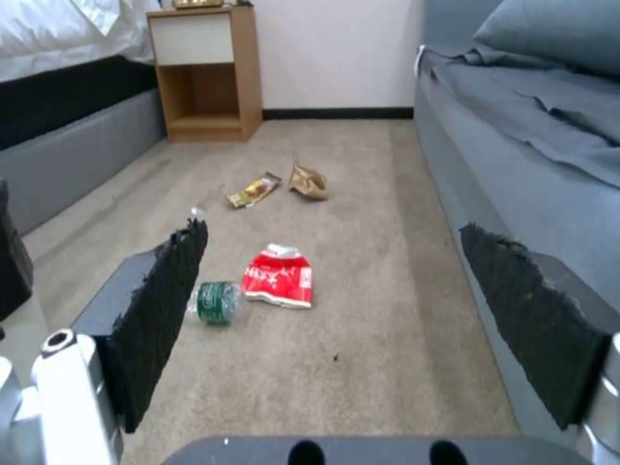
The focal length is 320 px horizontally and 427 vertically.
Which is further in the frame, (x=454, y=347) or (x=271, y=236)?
(x=271, y=236)

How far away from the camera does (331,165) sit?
4.063ft

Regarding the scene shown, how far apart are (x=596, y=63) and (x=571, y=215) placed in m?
0.470

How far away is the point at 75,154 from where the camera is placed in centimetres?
108.5

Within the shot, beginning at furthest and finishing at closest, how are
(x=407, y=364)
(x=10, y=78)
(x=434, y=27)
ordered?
(x=434, y=27) → (x=10, y=78) → (x=407, y=364)

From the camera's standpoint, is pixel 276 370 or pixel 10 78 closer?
pixel 276 370

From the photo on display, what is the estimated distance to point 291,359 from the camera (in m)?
0.573

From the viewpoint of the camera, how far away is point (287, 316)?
65.3 centimetres

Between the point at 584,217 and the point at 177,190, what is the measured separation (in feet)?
3.657

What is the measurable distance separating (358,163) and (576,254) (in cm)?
96.0

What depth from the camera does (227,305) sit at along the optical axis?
24.16 inches

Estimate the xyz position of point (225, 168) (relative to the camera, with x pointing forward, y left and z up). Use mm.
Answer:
(1265, 343, 199)

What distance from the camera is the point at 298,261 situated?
2.271 ft

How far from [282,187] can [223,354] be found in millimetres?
603

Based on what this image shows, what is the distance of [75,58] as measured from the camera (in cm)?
106.7

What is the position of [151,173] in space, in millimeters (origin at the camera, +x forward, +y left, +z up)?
(1260, 642, 183)

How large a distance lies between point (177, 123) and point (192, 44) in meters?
0.311

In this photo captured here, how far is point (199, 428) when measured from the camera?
1.585 ft

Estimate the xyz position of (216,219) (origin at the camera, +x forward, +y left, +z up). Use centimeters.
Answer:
(96.7, 29.0, 3.4)

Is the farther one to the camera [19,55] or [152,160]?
[152,160]

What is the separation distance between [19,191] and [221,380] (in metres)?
0.838

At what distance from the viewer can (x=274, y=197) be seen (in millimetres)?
1054

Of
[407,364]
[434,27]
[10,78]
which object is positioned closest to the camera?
[407,364]
